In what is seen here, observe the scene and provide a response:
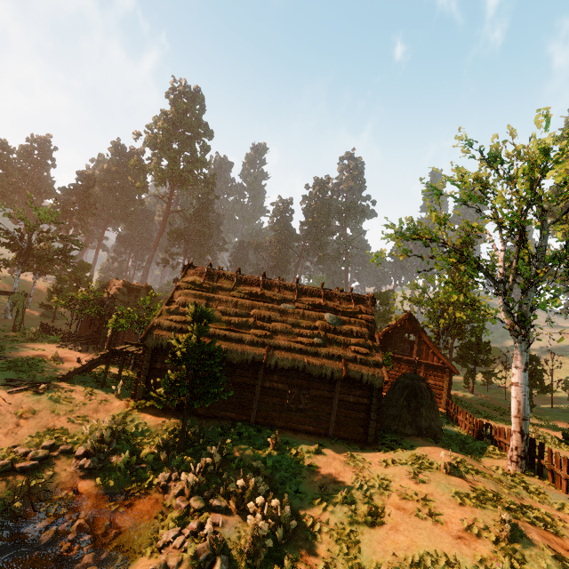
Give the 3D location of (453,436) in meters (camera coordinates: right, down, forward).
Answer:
(10.24, 9.22, 17.20)

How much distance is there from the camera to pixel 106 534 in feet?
27.3

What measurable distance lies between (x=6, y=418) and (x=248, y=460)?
33.0 feet

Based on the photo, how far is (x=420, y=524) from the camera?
8.27 m

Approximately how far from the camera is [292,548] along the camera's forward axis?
27.5 feet

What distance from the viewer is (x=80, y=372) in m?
16.8

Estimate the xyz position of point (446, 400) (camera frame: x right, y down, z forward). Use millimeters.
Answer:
(14035, 10036, 24609)

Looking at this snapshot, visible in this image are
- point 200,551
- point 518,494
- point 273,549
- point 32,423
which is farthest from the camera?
point 32,423

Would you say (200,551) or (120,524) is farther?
(120,524)

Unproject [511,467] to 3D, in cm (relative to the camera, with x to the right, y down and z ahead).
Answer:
(981, 789, 1228)

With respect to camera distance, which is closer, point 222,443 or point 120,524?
point 120,524

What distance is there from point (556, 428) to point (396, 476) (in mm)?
24680

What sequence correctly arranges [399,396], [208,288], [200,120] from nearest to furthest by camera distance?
[399,396] → [208,288] → [200,120]

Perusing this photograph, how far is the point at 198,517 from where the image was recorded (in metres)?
9.10

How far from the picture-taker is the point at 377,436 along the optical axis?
14.5 metres

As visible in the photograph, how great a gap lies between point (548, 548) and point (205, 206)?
70.7m

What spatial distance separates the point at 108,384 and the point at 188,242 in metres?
53.1

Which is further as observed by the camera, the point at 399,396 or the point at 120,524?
the point at 399,396

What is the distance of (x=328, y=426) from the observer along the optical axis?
14438 millimetres

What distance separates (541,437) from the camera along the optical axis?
21141 mm

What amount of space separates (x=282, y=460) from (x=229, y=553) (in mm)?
4274

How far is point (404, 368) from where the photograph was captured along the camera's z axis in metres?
26.9

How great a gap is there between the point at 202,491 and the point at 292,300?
10.5 meters
